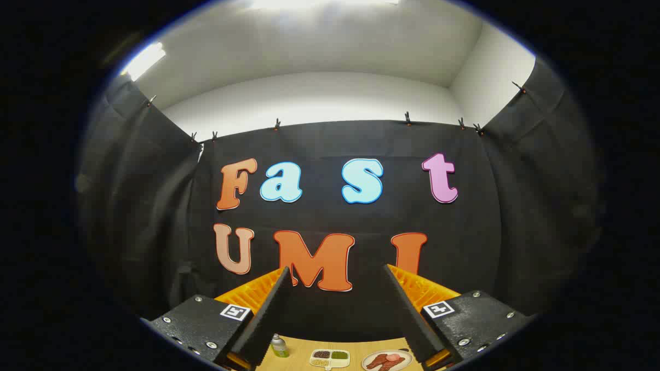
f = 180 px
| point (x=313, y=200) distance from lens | 0.810 m. |
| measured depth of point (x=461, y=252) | 0.607 m. |
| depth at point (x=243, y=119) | 2.011 m. |
